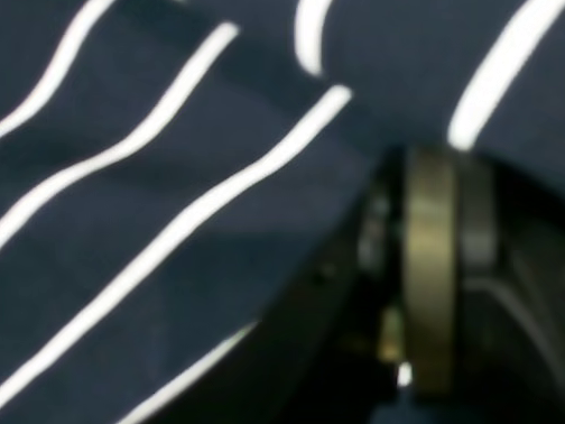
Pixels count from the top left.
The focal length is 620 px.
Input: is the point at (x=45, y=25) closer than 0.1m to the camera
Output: no
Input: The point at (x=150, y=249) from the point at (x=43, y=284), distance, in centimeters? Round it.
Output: That's roughly 4cm.
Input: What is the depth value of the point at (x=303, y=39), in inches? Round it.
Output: Estimated at 5in.
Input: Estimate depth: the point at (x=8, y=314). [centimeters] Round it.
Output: About 18cm from the camera.
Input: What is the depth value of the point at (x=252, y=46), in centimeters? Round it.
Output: About 14cm from the camera.
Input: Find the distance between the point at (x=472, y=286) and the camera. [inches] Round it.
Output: 3in.
